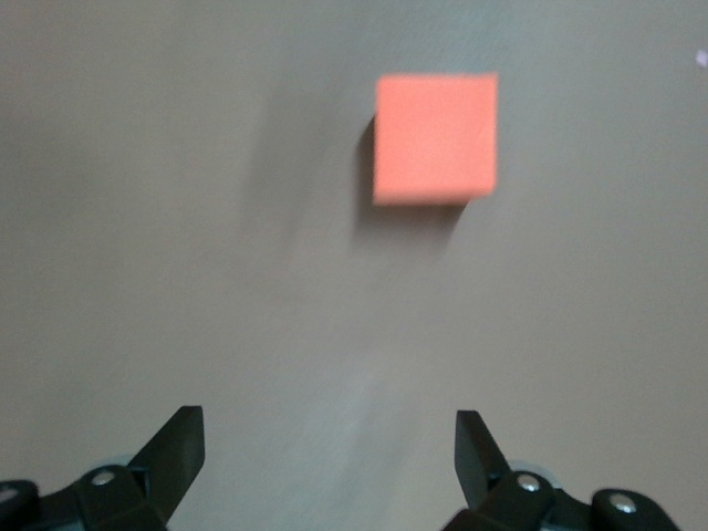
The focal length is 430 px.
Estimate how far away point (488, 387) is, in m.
0.289
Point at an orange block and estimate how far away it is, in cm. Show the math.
Pixel: (436, 121)
Opposite edges: (375, 138), (495, 138)
Size in the image = 495 - 375 = 120 px
Actual size ≈ 6.2 cm
Distance from the camera = focal length * actual size / size in the image = 430 * 6.2 / 120 = 22.2 cm
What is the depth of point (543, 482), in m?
0.104
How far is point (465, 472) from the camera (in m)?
0.136
